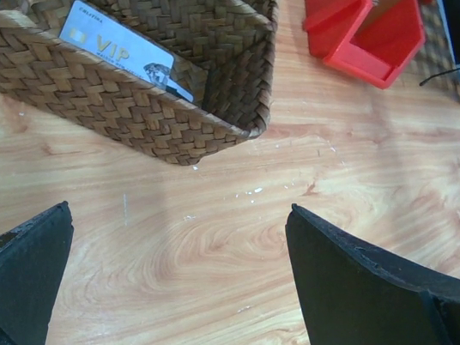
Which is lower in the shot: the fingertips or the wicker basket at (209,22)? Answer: The fingertips.
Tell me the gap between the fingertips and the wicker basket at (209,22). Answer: 17.5 cm.
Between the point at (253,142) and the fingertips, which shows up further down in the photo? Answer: The fingertips.
